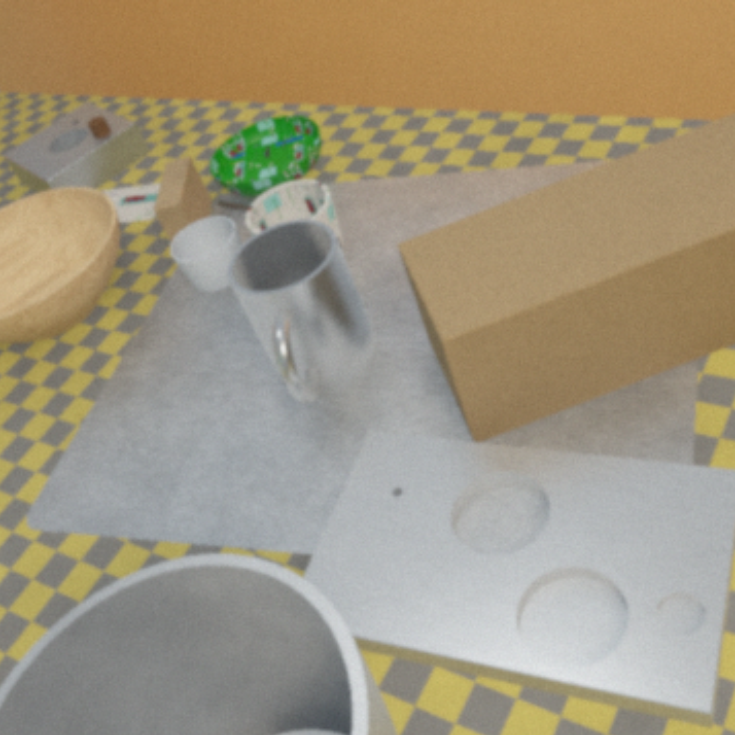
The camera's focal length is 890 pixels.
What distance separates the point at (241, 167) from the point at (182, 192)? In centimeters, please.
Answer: ~10 cm.
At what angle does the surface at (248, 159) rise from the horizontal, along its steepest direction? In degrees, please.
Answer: ~1°.
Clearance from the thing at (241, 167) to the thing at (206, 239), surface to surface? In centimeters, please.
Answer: ~7 cm.
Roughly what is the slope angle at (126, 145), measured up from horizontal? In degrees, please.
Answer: ~89°.
